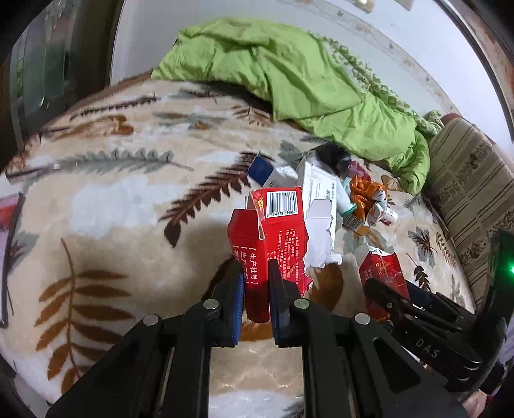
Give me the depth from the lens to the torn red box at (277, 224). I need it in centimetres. The camera is 12.2cm from the torn red box at (277, 224).
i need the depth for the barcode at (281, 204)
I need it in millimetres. Depth: 127mm.
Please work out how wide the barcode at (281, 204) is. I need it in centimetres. I'd put it at 1.6cm.
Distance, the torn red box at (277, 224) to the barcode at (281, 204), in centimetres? It comes to 1.4cm.
